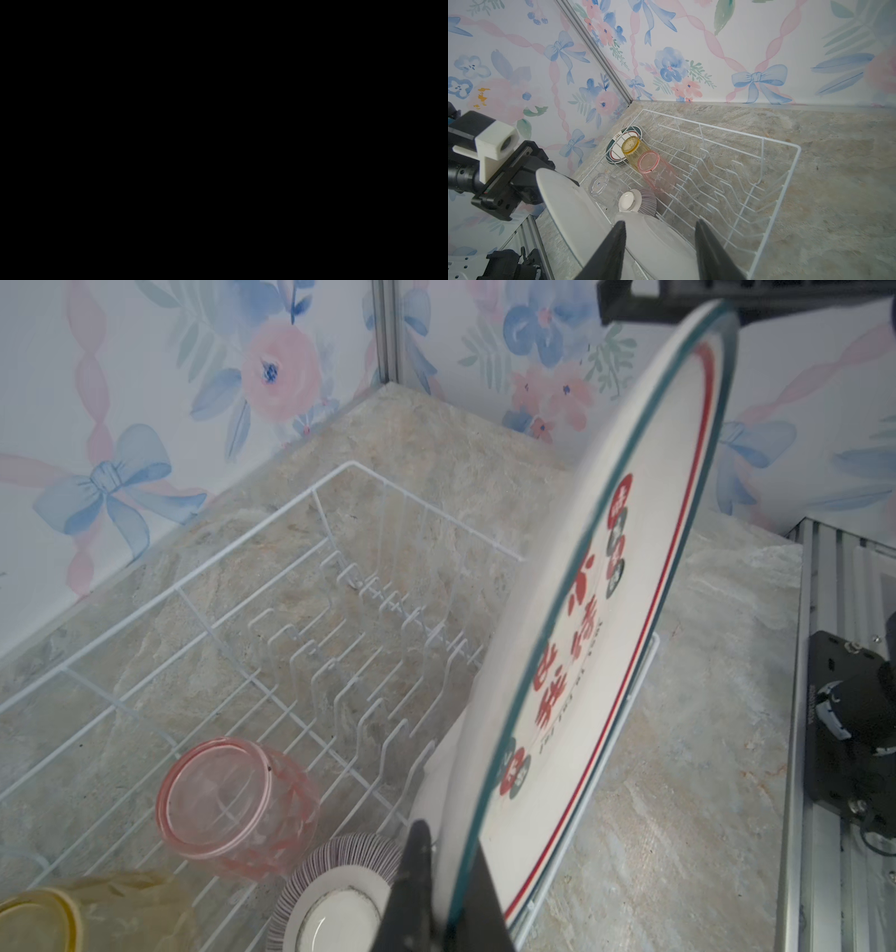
1. Which one's closer to my fingers, the yellow tumbler at pixel (633, 147) or the pink tumbler at pixel (656, 170)? Tell me briefly.
It would be the pink tumbler.
2. Question for the scene: gripper goes 34 cm ahead in its facing direction — is the dish rack at pixel (727, 170) still beyond it?
Nope
3. How far apart sideways are the gripper tips and the ribbed bowl at pixel (639, 201), and in what direction? Tell me briefly.
About 4.8 cm left, I think.
4. gripper has to go right for the dish rack at pixel (727, 170)?
Yep
5. Along the line the hand is pointing, how far ahead of the fingertips does the ribbed bowl at pixel (639, 201) lie? Tell me briefly.
Looks like 22.7 cm.
